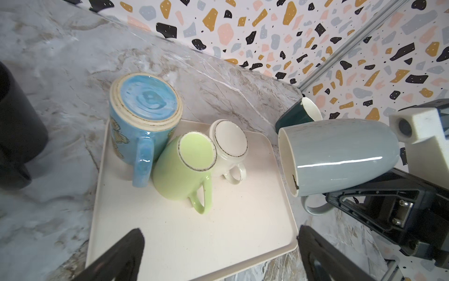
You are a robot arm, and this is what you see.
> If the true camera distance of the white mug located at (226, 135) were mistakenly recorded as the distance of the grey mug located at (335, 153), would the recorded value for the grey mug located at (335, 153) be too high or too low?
too high
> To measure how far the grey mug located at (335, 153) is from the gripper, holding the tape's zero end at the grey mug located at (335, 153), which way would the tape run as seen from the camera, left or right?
left
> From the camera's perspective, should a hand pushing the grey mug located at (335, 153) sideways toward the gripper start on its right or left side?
right
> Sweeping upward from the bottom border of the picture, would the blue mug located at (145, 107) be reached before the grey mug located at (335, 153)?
no
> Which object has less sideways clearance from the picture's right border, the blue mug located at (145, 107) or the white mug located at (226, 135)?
the white mug
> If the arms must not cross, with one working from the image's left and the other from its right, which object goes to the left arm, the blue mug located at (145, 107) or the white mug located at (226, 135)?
the blue mug
